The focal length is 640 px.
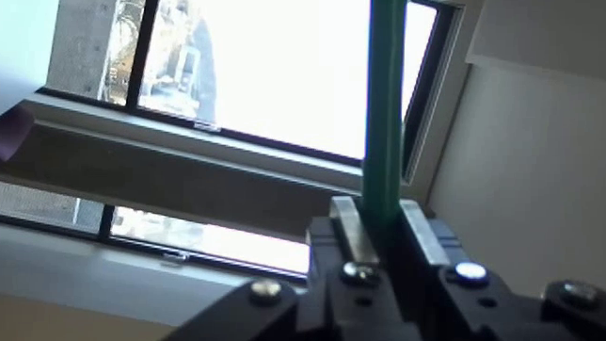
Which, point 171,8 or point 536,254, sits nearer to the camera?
point 536,254

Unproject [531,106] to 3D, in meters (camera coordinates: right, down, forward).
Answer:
(0.951, -0.268, 2.793)

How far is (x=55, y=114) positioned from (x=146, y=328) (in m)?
1.23

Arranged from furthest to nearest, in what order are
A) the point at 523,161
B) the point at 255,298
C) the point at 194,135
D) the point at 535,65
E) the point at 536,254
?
the point at 194,135, the point at 523,161, the point at 536,254, the point at 535,65, the point at 255,298

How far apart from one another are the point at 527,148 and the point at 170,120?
1.89 metres

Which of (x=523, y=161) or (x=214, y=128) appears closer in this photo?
(x=523, y=161)

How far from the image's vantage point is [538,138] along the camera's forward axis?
268.0 cm

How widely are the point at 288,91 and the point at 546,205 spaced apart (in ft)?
5.36

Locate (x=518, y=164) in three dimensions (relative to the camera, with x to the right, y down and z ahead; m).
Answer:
(0.897, -0.027, 2.782)

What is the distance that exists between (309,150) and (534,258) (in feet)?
5.11

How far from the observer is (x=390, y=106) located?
15.8 centimetres

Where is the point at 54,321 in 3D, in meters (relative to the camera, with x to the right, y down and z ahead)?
(-1.169, 0.710, 2.945)

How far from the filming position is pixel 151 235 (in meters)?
3.79

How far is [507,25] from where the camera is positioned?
226.0 cm

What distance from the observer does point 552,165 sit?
252.3cm

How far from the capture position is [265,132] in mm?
3702

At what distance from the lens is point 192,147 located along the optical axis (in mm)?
3461

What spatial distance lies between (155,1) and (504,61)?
200.6 centimetres

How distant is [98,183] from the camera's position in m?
3.27

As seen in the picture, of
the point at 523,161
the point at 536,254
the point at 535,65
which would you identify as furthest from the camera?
the point at 523,161

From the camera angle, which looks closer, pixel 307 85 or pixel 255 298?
pixel 255 298

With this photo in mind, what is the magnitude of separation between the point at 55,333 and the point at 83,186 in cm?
75.0

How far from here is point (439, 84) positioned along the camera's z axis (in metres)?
3.63
